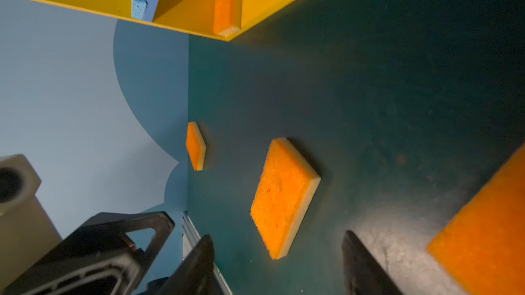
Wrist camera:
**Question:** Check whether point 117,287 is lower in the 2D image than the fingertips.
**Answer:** yes

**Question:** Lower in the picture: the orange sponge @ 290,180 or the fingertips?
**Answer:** the fingertips

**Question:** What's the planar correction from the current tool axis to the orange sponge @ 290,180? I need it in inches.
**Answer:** right: 0.8, down: 2.8

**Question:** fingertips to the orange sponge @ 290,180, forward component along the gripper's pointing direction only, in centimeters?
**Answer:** 12.0

